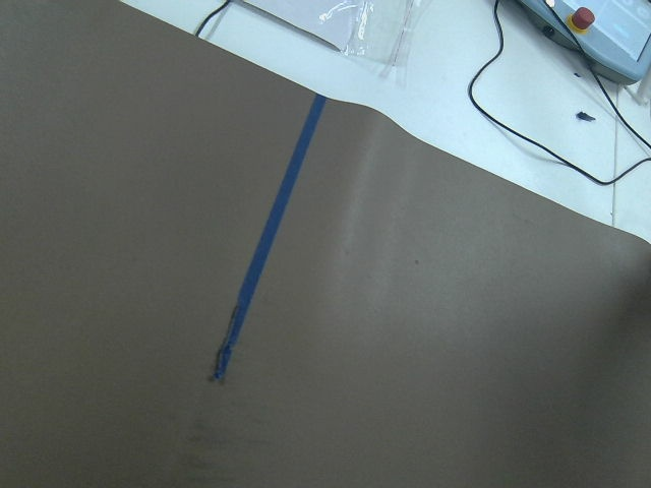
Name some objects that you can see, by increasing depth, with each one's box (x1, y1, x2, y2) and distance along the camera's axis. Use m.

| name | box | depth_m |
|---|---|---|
| blue tape strip | [214, 95, 327, 379] | 0.342 |
| clear plastic bag | [245, 0, 431, 66] | 0.608 |

